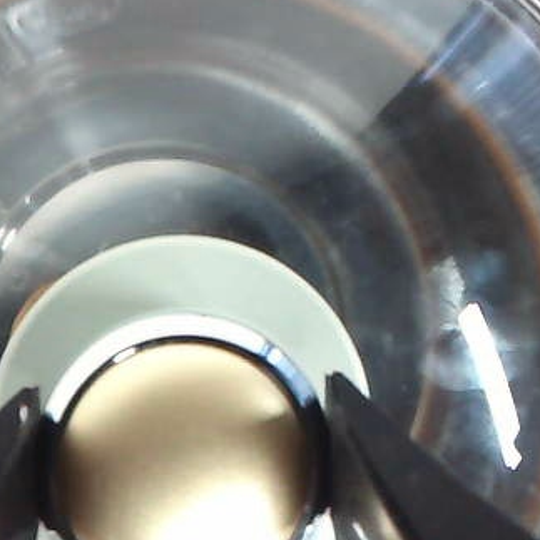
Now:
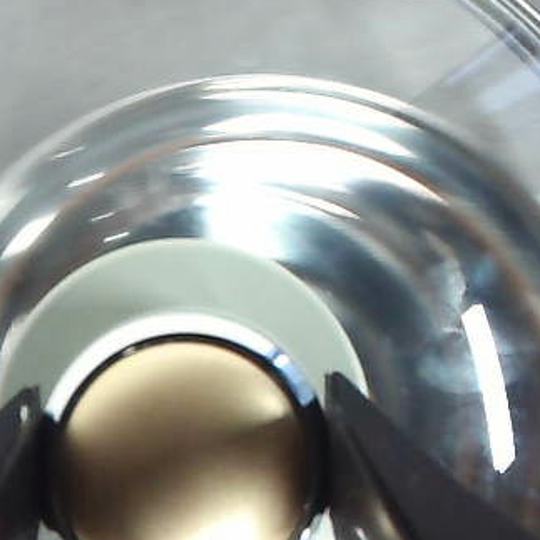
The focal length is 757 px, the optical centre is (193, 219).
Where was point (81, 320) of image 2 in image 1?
moved
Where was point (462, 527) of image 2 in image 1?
on the gripper
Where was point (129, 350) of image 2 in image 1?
moved
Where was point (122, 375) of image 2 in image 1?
moved
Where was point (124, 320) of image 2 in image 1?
moved
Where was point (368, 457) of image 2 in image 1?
on the gripper
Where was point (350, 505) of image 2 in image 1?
on the gripper
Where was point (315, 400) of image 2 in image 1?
on the gripper
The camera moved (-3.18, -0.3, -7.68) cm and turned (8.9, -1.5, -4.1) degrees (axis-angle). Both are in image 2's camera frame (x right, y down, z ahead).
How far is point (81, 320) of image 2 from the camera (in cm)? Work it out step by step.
In image 1: it moved, so can't triangulate
Depth by eye ~ 12.4 cm
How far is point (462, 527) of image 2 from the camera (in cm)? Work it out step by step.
In image 1: it moves with the camera, so can't triangulate
Depth by eye ~ 7.0 cm
